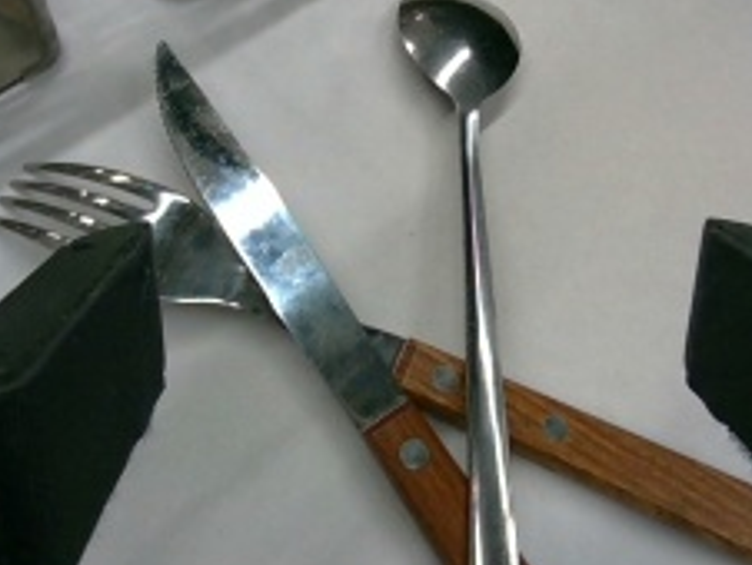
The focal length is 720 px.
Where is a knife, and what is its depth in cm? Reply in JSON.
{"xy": [307, 300], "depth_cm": 16.4}
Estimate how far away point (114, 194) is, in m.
0.167
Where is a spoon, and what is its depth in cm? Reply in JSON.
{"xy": [454, 31], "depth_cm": 21.5}
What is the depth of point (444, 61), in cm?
20.9
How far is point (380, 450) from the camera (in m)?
0.152
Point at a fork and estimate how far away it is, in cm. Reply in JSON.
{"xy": [71, 201], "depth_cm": 16.8}
